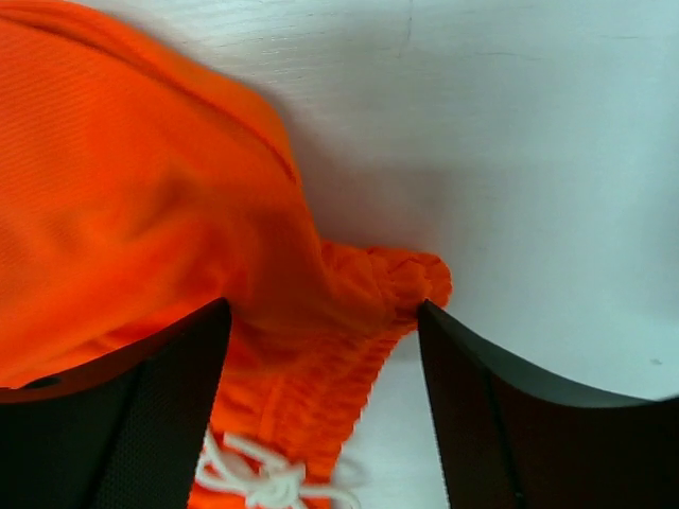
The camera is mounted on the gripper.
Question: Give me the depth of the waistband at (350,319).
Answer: 14.7 centimeters

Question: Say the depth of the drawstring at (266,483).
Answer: 21.1 centimeters

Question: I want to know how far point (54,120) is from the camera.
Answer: 12.6 centimeters

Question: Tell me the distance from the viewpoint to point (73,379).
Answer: 7.7 centimeters

